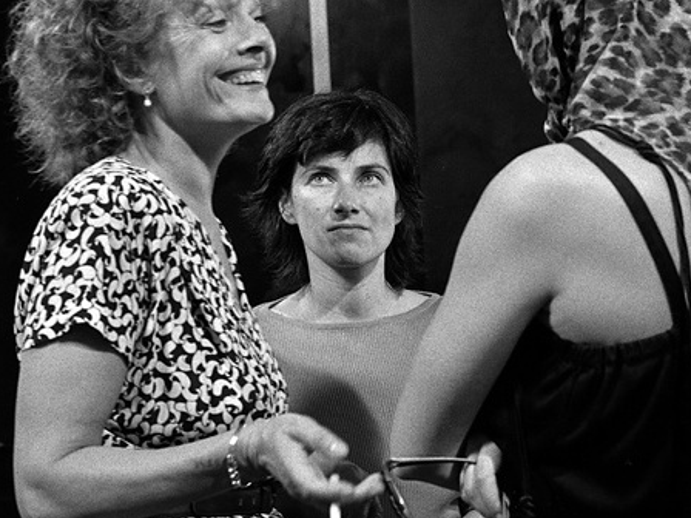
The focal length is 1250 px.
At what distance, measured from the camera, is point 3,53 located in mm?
4842

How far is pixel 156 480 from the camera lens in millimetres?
1213

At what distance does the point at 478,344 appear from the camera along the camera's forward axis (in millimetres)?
1204

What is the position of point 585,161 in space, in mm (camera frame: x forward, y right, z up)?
(1164, 224, 91)

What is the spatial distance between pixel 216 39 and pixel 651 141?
570 millimetres

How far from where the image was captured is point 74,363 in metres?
1.22

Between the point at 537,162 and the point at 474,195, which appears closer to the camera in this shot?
the point at 537,162

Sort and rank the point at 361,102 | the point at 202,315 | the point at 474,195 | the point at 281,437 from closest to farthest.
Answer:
the point at 281,437, the point at 202,315, the point at 361,102, the point at 474,195

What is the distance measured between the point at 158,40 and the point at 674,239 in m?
0.67

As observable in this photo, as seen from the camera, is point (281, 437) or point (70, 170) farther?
point (70, 170)

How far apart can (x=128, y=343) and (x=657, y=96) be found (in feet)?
1.88

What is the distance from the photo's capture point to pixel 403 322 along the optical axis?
6.92 feet

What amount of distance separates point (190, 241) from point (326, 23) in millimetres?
3274

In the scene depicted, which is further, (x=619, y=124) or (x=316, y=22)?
(x=316, y=22)

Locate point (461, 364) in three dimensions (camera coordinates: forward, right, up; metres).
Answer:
(1.22, 0.11, -0.10)

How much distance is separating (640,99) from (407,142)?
0.99 metres

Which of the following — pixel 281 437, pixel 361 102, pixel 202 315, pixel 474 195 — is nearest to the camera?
pixel 281 437

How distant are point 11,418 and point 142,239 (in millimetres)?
3830

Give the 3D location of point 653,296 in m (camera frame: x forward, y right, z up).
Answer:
(1.16, 0.29, -0.04)

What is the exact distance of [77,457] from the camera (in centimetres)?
121

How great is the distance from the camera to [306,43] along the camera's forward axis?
180 inches

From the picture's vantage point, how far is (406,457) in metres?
1.27

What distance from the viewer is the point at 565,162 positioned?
1.16 m
